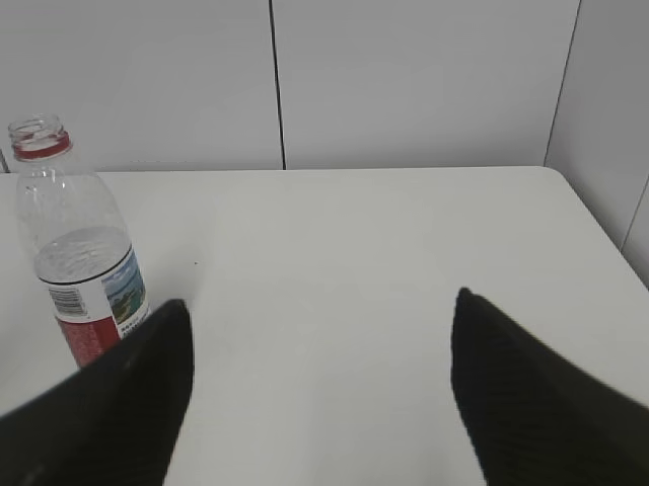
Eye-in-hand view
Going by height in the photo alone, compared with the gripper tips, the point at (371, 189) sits higher.
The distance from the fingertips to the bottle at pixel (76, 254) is 26 centimetres.
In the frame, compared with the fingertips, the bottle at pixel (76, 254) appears higher.
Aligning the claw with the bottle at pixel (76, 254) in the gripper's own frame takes 16 centimetres to the left and 8 centimetres down.
